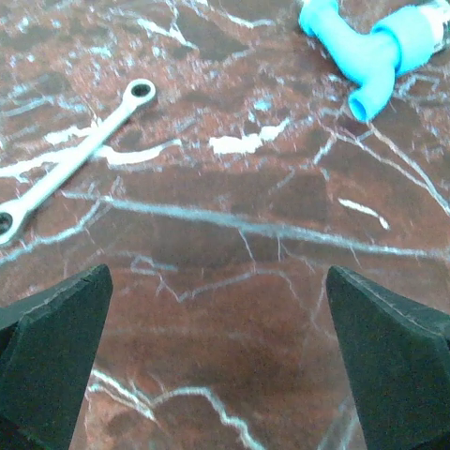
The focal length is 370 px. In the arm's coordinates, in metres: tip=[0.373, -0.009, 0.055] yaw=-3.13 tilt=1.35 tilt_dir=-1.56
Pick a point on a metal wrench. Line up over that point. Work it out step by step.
Metal wrench: at (3, 222)
Going straight down, the gripper lands at: (208, 301)
Offset right in the picture ≈ -0.114 m
Offset up in the picture ≈ 0.042 m
Picture right, in the arm's axes = (cos(yaw), sin(yaw)) = (cos(-3.13), sin(-3.13)) = (-1.000, -0.012)
Picture up, in the arm's axes = (-sin(yaw), cos(yaw)) = (0.012, -1.000)
Move = offset right · picture right + offset up · picture up = -0.114 · (-1.000, -0.012) + 0.042 · (0.012, -1.000) = (0.115, -0.041) m
New position = tip + move = (0.373, -0.009) + (0.115, -0.041) = (0.488, -0.050) m
Length of the move = √(0.115² + (-0.041)²) = 0.122 m
Already lined up (within 0.02 m)? 0.122 ≥ 0.02, so no
